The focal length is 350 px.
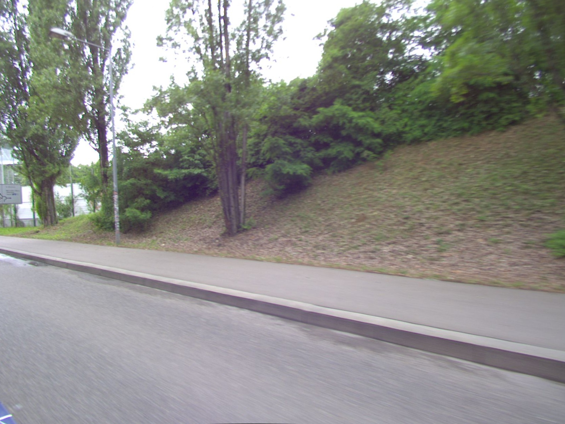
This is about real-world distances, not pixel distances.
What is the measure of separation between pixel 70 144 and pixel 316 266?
2485cm

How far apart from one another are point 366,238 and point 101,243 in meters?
12.3

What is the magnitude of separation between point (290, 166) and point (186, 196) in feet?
26.4

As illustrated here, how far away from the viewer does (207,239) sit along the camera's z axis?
1321 centimetres

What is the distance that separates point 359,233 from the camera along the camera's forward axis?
10.5 m

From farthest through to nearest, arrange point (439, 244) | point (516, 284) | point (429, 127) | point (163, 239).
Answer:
point (163, 239), point (429, 127), point (439, 244), point (516, 284)

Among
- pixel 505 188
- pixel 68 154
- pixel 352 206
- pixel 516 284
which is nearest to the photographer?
pixel 516 284

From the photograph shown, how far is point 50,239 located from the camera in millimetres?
19782

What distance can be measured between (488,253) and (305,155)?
8194 millimetres

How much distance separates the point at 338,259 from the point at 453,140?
7239 millimetres

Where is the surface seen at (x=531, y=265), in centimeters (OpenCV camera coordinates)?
(472, 99, 711)

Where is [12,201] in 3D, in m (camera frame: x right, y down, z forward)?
(-24.99, -0.90, 30.75)

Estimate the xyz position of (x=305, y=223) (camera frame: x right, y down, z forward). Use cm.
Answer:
(79, 38, 1217)

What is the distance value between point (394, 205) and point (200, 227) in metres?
8.34

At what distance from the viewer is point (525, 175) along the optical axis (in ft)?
33.5

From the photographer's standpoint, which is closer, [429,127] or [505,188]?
[505,188]

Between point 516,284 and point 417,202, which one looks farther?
point 417,202

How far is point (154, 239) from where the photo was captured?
52.4 ft

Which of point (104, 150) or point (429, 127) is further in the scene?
point (104, 150)

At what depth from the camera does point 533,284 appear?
6.15 meters

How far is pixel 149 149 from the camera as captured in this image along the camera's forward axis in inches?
705

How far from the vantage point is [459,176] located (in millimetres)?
11317

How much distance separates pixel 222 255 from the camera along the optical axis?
10.5 m
